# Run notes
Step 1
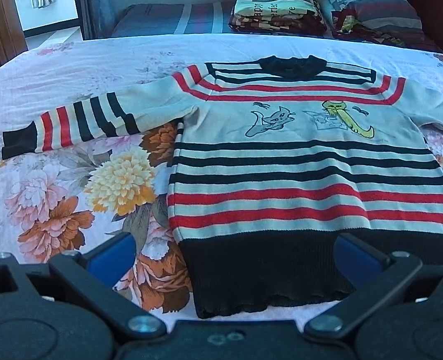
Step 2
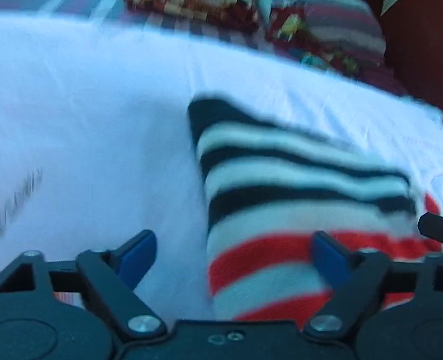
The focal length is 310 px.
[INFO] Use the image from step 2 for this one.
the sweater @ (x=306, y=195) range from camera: 18.4 cm.
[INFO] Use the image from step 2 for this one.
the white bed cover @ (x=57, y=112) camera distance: 22.7 cm.
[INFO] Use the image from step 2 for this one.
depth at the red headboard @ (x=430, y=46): 108.7 cm.
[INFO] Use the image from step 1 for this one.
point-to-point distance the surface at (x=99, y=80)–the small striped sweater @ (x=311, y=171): 50.9 cm.
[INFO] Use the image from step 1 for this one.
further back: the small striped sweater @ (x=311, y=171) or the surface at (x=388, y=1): The surface at (x=388, y=1).
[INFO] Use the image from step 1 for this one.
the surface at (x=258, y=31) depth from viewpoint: 148.4 cm.
